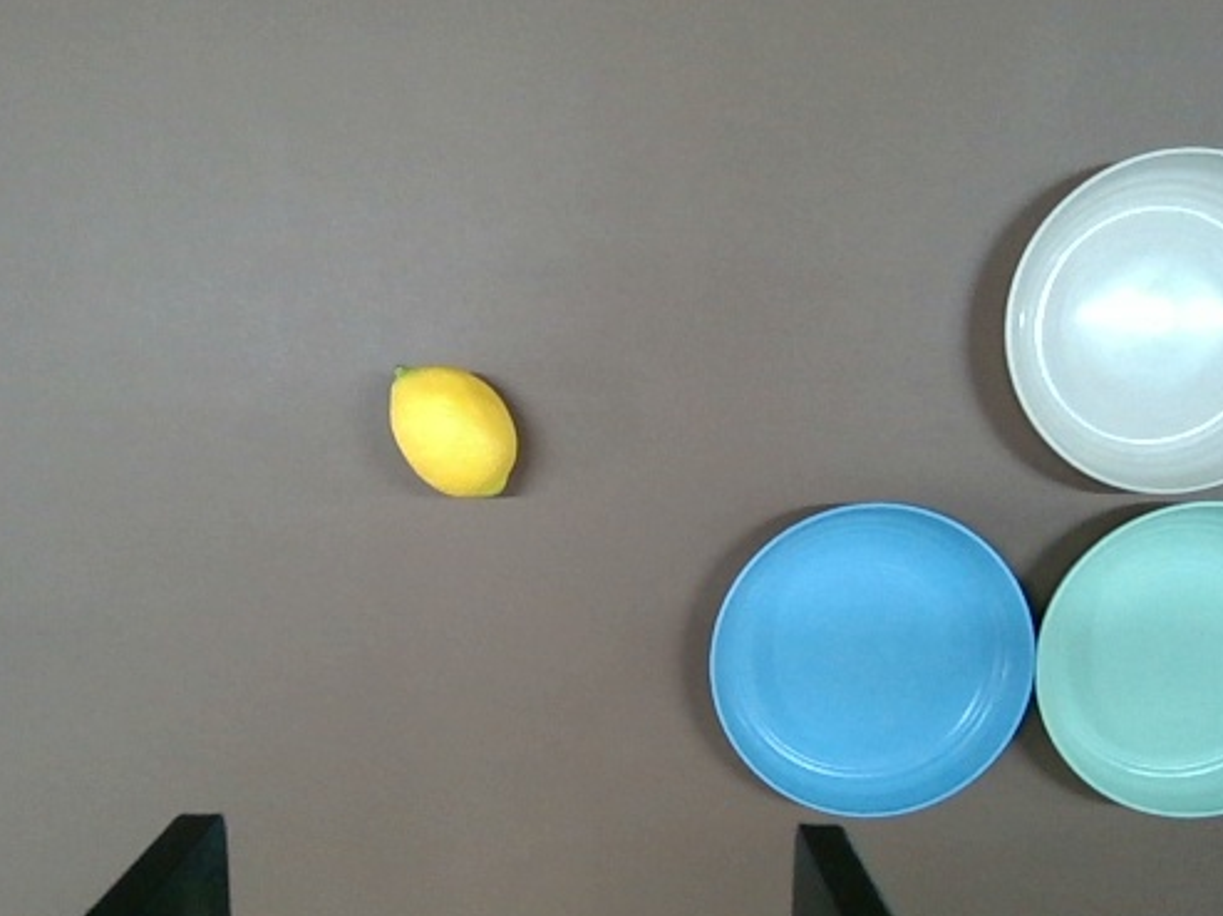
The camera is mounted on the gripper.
### Suppose a gap were cut just big enough for the blue plate @ <871, 656> to drop through. Could the lemon @ <452, 423> be dropped through it?
Yes

### When adding a border on one side to centre the blue plate @ <871, 656>, which side is left without a border, left or right?
Left

### If each were laid down on its own shelf, which would need the shorter shelf, the lemon @ <452, 423> or the blue plate @ <871, 656>?
The lemon

